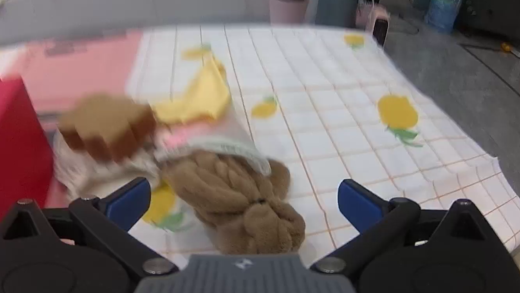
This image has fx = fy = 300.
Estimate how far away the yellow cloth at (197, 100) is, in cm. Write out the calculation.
Physical size ≈ 7.5 cm
Edges: (172, 123), (224, 76)
Apparent size = √((224 − 172)² + (123 − 76)²) = 70 px
Depth = focal length × physical size ÷ apparent size = 300 × 7.5 ÷ 70 = 32.1 cm
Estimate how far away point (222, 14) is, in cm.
168.4
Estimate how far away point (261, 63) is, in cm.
48.5
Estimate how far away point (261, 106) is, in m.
0.40
